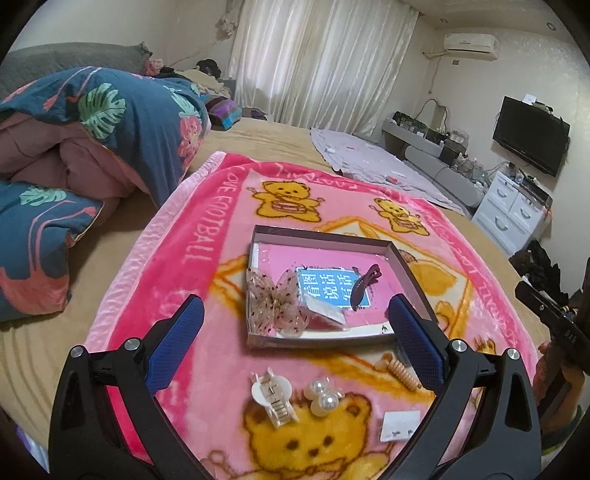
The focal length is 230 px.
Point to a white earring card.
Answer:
[400,427]

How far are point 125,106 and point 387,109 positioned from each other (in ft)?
10.380

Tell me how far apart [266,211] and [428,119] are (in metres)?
3.129

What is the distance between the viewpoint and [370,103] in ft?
8.093

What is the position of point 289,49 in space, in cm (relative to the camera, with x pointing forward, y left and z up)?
(196.1, 5.2, 212.4)

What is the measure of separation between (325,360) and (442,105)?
10.294ft

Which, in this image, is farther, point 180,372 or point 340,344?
point 340,344

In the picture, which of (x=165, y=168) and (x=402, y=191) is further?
(x=402, y=191)

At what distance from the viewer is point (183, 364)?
0.215 meters

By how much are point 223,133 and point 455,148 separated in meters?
2.267

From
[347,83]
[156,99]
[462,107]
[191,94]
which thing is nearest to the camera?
[156,99]

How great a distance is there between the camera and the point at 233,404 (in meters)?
0.192

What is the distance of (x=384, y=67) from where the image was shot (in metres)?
2.130

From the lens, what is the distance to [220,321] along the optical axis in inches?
11.11

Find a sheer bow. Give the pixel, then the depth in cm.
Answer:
(275, 301), 30.5 cm

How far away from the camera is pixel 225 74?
2076 mm

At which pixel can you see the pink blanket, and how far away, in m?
(207, 236), 0.415 m

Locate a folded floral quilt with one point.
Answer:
[111,122]

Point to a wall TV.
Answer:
[531,135]

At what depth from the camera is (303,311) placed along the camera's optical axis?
0.293 meters

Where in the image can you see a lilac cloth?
[369, 155]

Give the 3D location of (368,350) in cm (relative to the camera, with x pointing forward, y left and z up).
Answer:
(28.8, -10.7, -16.7)

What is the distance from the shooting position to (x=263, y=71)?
6.944ft
